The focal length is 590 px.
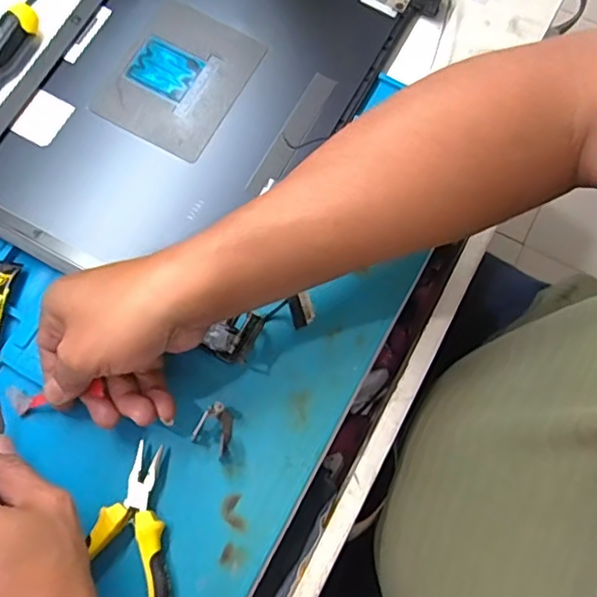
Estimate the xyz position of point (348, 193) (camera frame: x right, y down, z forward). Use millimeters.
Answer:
(26, -55, 312)

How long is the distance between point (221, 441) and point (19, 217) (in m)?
0.221

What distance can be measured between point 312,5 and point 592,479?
0.421 m

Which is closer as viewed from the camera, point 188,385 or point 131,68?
point 188,385

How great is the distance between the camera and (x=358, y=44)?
0.491 metres

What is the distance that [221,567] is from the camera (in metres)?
0.372

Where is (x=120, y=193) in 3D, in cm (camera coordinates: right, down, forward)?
(-13.6, -7.9, 44.1)

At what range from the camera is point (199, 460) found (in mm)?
390

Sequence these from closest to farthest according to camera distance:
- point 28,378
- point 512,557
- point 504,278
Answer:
point 512,557 < point 28,378 < point 504,278

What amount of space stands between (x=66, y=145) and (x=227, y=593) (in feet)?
1.123

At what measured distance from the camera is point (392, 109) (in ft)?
1.044

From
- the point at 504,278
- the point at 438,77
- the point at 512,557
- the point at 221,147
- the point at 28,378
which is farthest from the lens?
the point at 504,278

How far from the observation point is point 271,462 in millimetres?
390

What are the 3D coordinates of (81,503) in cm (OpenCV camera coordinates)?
(-14.3, 13.5, 37.7)

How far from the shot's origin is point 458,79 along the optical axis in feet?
1.022

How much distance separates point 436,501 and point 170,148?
31.6 cm

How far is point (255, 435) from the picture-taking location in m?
0.397

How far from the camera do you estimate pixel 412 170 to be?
1.009ft

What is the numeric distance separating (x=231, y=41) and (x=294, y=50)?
0.052m

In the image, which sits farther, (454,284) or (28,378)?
(454,284)

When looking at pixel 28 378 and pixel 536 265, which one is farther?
pixel 536 265

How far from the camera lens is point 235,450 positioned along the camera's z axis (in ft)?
1.288

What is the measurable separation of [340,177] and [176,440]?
0.208 m
